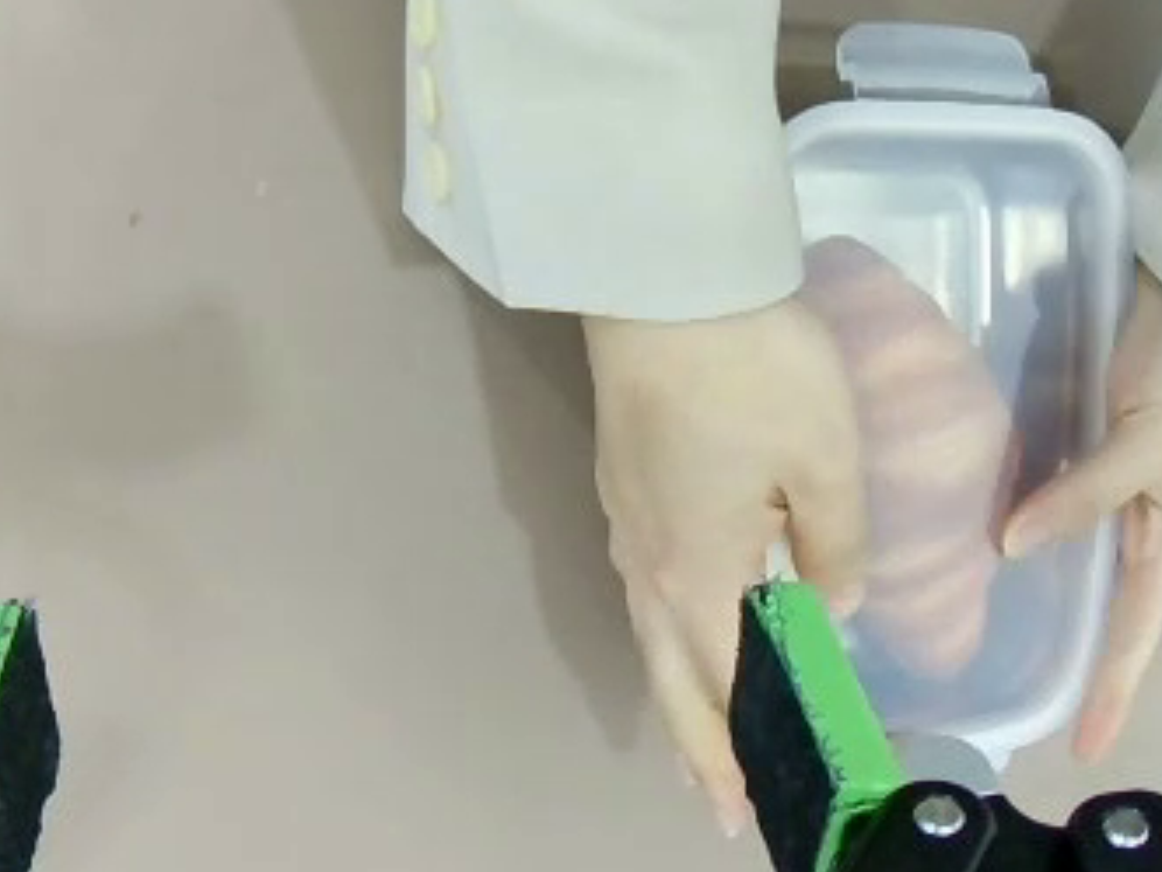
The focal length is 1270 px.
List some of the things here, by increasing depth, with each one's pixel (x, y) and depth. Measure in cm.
- croissant: [936, 439], 36.4 cm
- gray plastic container: [946, 155], 38.2 cm

